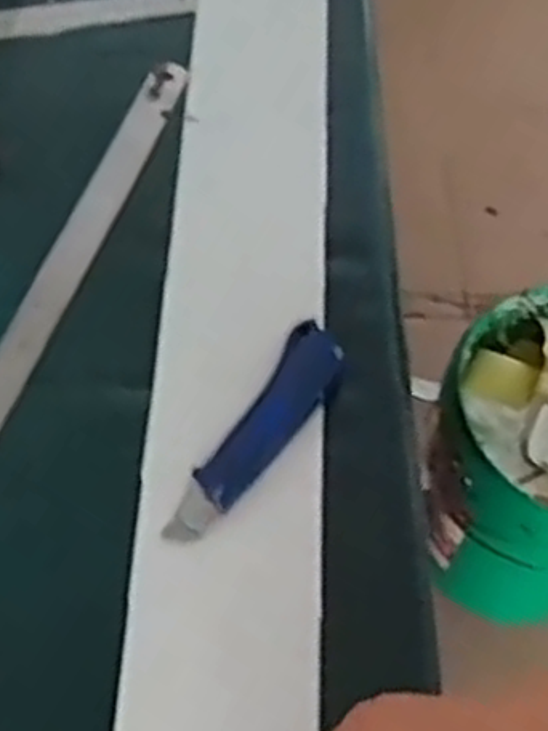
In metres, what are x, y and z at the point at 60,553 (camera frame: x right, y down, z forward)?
(-0.116, 0.102, 0.575)

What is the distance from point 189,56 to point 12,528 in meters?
0.379

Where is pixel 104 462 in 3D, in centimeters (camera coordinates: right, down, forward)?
(-9.7, 5.5, 60.4)

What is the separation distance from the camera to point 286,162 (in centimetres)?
71.0

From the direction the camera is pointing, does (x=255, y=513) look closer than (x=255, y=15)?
Yes

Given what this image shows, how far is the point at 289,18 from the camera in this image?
2.534 ft

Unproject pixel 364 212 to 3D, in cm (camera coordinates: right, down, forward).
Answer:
(6.0, -10.2, 70.6)

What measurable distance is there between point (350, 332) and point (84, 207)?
0.203 m

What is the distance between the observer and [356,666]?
0.554 m

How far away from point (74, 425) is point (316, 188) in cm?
22.8

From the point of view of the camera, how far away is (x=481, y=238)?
170.7 cm

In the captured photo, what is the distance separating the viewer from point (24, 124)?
721 mm

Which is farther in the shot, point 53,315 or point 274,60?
point 274,60

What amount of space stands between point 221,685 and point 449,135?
1.342m

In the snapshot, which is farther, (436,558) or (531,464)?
(436,558)

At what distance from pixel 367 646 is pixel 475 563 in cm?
71.8

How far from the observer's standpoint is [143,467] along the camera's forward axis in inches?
23.82

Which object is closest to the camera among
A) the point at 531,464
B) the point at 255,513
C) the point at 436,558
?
the point at 255,513

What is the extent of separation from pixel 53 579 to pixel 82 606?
0.071 ft

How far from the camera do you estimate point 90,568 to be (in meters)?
0.573

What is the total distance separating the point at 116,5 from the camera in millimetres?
808

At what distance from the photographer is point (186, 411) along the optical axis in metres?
0.621

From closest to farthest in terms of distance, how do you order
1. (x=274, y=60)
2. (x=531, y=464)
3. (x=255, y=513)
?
(x=255, y=513) → (x=274, y=60) → (x=531, y=464)
